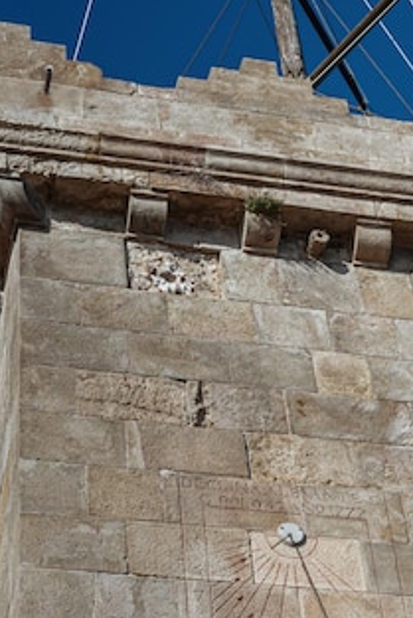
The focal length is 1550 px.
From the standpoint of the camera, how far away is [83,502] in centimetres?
755

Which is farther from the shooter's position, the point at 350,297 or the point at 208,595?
the point at 350,297

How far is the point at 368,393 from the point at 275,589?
4.83 feet

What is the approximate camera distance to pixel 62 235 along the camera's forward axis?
345 inches

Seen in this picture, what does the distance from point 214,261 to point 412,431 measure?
1.52 meters

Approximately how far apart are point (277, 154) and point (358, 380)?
60.3 inches

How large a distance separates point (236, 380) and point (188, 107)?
1958 mm

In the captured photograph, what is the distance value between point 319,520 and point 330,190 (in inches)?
88.0

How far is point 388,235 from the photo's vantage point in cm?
914

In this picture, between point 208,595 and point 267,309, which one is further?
point 267,309

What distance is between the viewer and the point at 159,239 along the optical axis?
29.2 feet

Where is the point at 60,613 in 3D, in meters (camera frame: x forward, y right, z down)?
(7.11, -0.67, 1.40)

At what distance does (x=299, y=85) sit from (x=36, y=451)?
340 cm

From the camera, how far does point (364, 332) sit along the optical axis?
8808 mm

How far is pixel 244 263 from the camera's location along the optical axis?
29.3 feet

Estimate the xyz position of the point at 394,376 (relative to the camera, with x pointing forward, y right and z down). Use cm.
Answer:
(863, 105, 37)

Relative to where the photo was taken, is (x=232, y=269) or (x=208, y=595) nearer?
(x=208, y=595)

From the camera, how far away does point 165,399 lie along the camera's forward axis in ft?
26.6

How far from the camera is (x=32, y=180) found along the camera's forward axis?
8.77 metres

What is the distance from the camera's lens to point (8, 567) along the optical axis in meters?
7.62

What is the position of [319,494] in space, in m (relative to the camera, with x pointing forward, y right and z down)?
(7.93, 0.58, 0.95)
